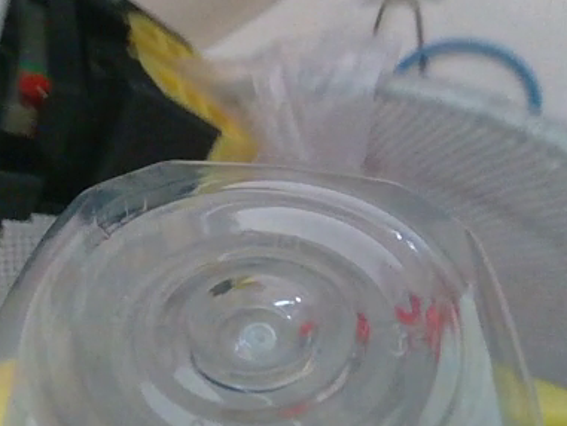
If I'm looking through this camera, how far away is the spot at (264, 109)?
Its depth is about 0.198 m.
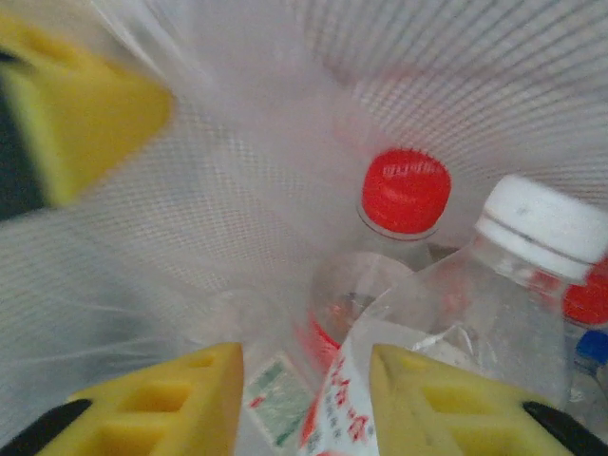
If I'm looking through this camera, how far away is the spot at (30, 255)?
Its depth is about 0.125 m.
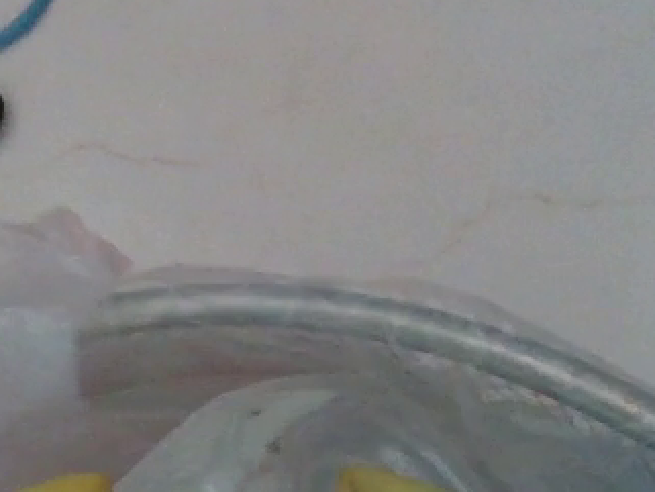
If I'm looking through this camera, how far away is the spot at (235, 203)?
Its depth is about 0.442 m.
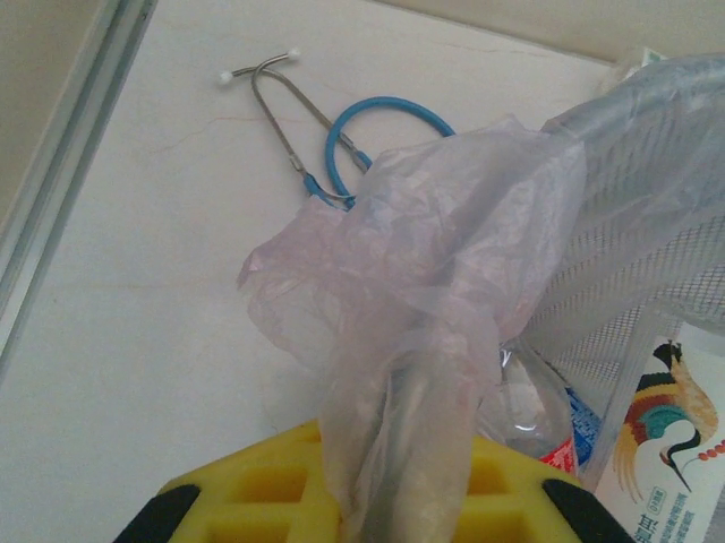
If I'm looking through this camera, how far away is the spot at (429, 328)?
Its depth is about 0.073 m.
